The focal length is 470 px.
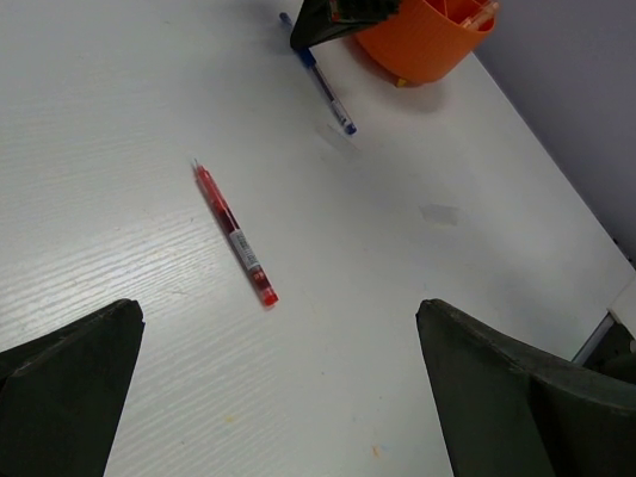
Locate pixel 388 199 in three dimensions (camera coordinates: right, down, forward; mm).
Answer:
(66, -36, 443)

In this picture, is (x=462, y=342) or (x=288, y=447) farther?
(x=288, y=447)

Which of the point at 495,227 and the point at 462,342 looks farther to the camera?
the point at 495,227

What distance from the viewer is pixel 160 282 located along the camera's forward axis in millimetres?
292

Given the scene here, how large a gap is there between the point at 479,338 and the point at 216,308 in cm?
22.2

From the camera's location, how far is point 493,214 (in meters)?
0.522

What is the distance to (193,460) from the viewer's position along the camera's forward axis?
0.827ft

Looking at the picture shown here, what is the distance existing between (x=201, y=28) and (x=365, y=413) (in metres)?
0.357

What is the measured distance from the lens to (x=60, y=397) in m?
0.094

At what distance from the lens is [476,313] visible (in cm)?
43.1

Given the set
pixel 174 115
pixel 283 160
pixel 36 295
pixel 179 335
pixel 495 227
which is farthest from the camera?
pixel 495 227

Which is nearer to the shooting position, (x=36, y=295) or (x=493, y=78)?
(x=36, y=295)

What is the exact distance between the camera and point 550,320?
19.03 inches

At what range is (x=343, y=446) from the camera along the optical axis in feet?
0.992

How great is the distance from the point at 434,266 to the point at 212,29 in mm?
299

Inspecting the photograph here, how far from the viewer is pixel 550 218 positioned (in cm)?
58.1

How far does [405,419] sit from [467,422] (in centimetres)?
24.2

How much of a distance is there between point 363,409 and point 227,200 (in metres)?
0.180

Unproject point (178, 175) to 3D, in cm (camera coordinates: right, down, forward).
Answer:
(-10.1, -4.5, 33.6)

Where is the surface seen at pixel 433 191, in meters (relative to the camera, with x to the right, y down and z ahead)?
(0.118, -0.048, 0.485)

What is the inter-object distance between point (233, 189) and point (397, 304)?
0.162 m

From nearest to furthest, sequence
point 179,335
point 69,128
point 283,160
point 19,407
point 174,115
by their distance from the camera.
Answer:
point 19,407 < point 179,335 < point 69,128 < point 174,115 < point 283,160

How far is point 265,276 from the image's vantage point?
327 mm
